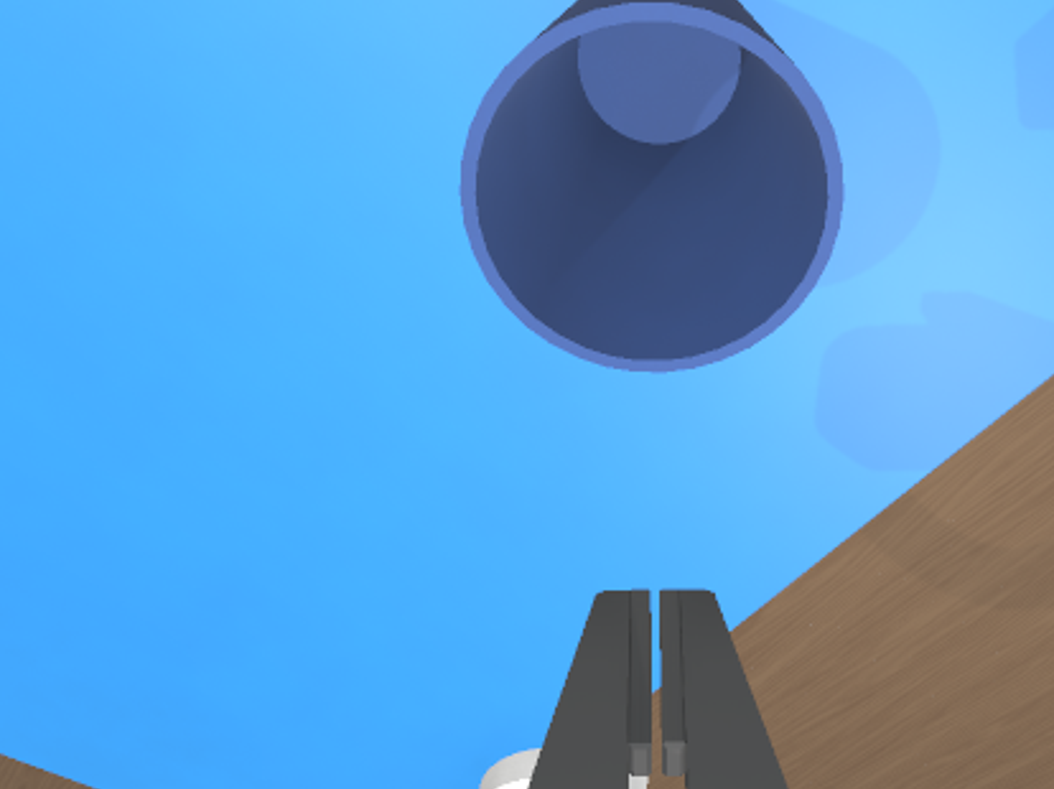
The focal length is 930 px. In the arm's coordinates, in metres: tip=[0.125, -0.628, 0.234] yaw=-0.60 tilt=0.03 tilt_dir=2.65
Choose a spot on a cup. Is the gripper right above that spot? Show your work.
Cup: pixel (653, 176)
Going straight down, the gripper lands at: (667, 93)
Error right in the picture ≈ -0.004 m
Error up in the picture ≈ -0.016 m
Picture right, in the arm's axes = (cos(yaw), sin(yaw)) = (cos(-0.60), sin(-0.60)) = (0.825, -0.565)
Picture up, in the arm's axes = (-sin(yaw), cos(yaw)) = (0.565, 0.825)
Move = error right × picture right + error up × picture up = -0.004 × (0.825, -0.565) + (-0.016) × (0.565, 0.825) = (-0.012, -0.011) m
Target = tip + move = (0.125, -0.628) + (-0.012, -0.011) = (0.113, -0.639) m
Distance to move = √((-0.012)² + (-0.011)²) = 0.016 m
Lined up (within 0.02 m)? 0.016 < 0.02, so yes
